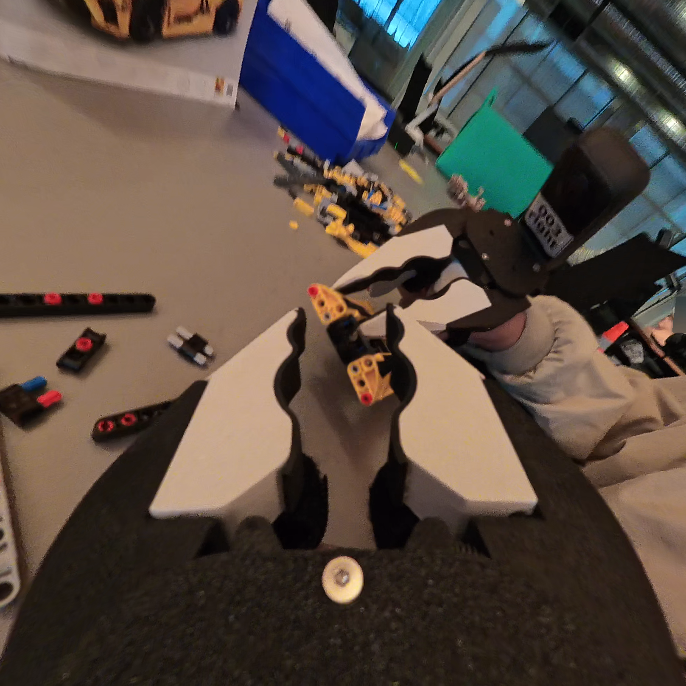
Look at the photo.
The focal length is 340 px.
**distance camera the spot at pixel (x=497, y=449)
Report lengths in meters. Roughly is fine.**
0.07 meters

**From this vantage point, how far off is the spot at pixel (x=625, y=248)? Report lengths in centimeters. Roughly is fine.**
125 centimeters

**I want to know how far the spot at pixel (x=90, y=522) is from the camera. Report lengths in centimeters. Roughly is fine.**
6 centimeters

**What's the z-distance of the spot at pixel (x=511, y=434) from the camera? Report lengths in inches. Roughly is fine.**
3 inches

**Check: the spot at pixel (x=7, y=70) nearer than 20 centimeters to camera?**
No

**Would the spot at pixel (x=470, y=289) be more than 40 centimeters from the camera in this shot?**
No

